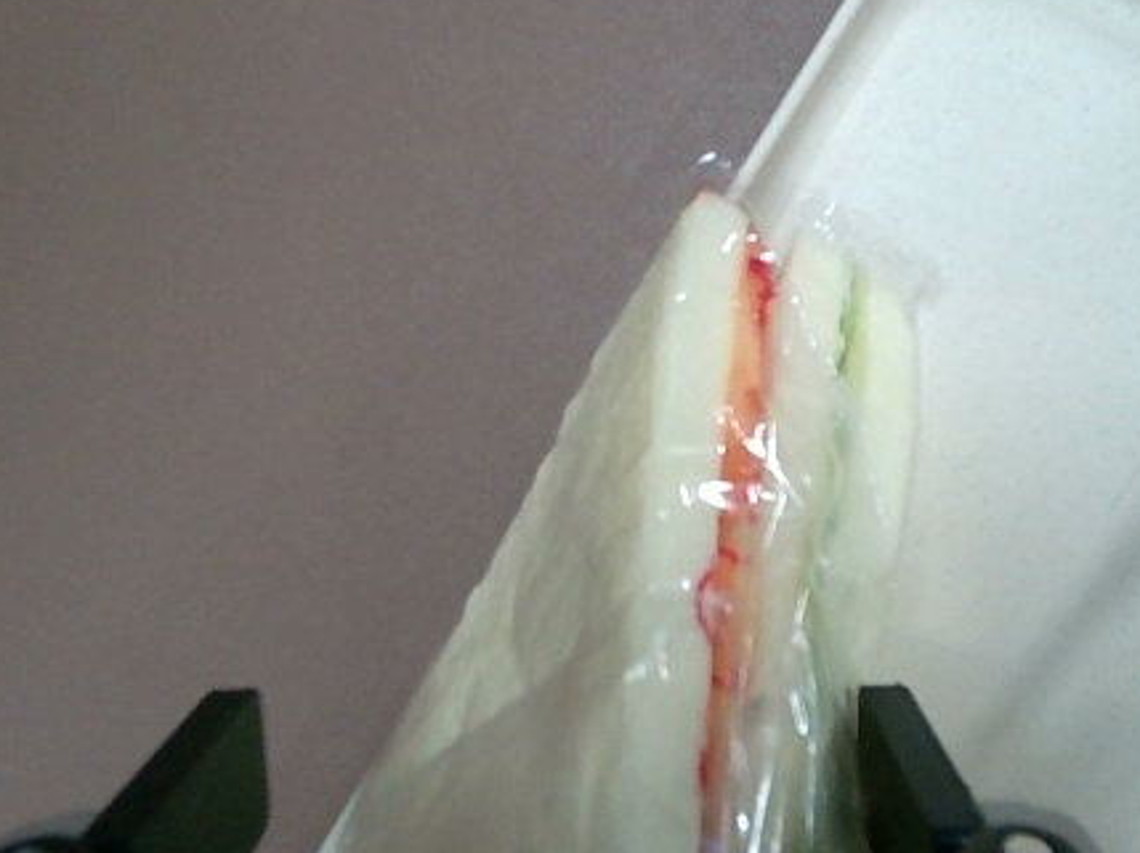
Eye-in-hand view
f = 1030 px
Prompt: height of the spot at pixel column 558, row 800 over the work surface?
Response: Its height is 68 mm.

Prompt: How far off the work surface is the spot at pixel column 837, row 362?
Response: Its height is 36 mm.

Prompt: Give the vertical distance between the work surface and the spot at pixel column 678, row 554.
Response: It's 66 mm up.

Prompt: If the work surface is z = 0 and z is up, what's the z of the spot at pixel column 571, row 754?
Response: It's 68 mm up.

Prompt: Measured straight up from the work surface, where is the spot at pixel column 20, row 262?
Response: Its height is 0 mm.

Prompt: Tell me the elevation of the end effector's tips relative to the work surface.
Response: The drop is 53 mm.

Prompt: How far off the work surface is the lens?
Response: The camera is at 208 mm.

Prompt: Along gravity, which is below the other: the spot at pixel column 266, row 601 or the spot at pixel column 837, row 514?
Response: The spot at pixel column 266, row 601 is lower.

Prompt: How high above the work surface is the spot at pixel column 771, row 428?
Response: Its height is 53 mm.

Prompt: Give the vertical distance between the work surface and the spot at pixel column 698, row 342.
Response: Its height is 51 mm.

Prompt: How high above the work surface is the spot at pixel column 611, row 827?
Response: It's 76 mm up.

